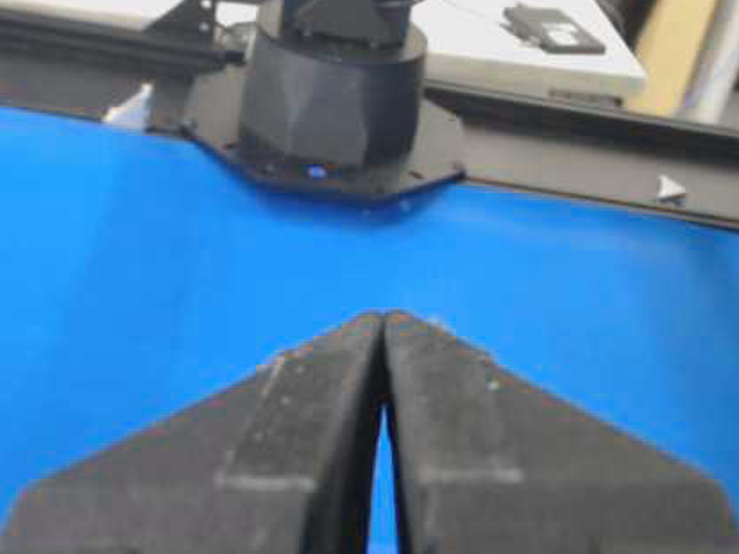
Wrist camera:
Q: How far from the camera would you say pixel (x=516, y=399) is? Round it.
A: Approximately 0.11 metres.
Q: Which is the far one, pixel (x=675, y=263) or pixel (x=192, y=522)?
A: Pixel (x=675, y=263), I'd say.
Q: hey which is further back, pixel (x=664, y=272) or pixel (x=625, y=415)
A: That would be pixel (x=664, y=272).
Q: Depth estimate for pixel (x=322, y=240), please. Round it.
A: Its depth is about 0.73 metres.
